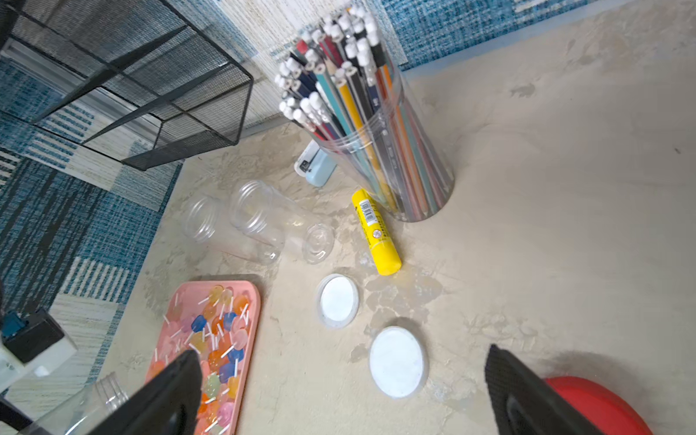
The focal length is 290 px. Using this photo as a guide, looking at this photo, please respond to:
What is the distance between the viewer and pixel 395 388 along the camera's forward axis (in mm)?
267

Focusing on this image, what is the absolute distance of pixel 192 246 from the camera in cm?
56.3

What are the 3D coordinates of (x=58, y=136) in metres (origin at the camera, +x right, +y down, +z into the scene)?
(-0.596, -0.157, 0.591)

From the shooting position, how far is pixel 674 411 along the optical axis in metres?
0.185

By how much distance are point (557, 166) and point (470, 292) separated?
0.435 ft

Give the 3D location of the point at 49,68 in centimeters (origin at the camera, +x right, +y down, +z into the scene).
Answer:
(-56.2, -26.2, 53.6)

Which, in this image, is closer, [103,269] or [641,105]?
[641,105]

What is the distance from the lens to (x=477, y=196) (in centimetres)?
29.6

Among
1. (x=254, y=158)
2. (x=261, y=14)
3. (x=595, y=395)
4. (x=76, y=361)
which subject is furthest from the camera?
(x=76, y=361)

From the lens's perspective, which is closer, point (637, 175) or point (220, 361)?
point (637, 175)

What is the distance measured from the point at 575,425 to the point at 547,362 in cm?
19.4

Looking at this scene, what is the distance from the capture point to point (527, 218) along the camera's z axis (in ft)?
0.870

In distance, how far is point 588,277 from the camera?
228 millimetres

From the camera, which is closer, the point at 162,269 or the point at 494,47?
the point at 494,47

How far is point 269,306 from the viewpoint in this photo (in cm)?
39.9

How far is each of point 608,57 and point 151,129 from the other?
0.816m

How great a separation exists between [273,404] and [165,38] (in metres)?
0.459

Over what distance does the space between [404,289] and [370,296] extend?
3.9 cm

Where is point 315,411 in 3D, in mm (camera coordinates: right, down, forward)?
(-33, 185, 311)

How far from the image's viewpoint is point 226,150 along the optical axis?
634mm

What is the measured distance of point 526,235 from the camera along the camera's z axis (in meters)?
0.261

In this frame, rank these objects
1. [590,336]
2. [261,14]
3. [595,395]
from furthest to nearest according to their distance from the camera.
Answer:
1. [261,14]
2. [590,336]
3. [595,395]

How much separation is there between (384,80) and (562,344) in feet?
0.727
